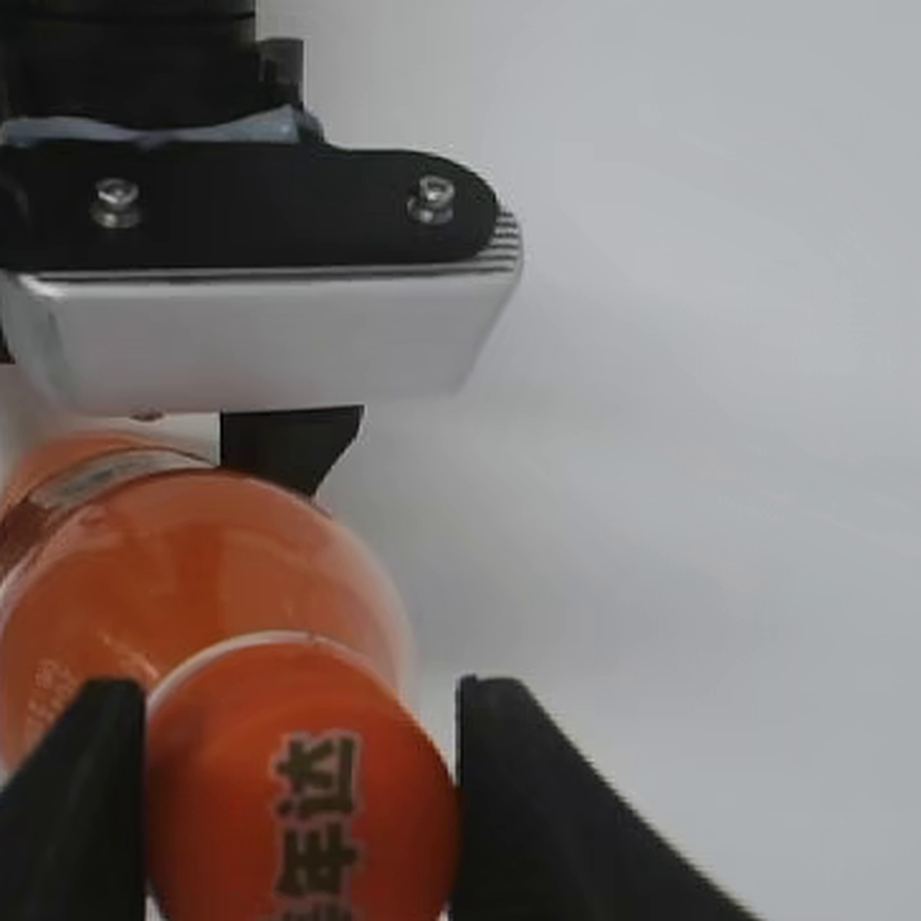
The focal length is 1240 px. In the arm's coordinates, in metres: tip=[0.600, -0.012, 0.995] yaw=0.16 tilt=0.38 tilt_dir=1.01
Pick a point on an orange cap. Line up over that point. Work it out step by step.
Orange cap: at (307, 823)
Where the gripper would land: (304, 781)
Offset right in the picture: about -0.004 m
Offset up in the picture: about 0.001 m
Picture right, in the arm's axes = (cos(yaw), sin(yaw)) = (cos(0.16), sin(0.16)) = (0.987, 0.159)
Picture up, in the arm's axes = (-sin(yaw), cos(yaw)) = (-0.159, 0.987)
Move = offset right * picture right + offset up * picture up = -0.004 * (0.987, 0.159) + 0.001 * (-0.159, 0.987) = (-0.004, 0.000) m
New position = tip + move = (0.600, -0.012) + (-0.004, 0.000) = (0.596, -0.012) m
Length of the move = sqrt((-0.004)^2 + 0.000^2) = 0.004 m
Lined up before moving (within 0.02 m)? 0.004 < 0.02, so yes
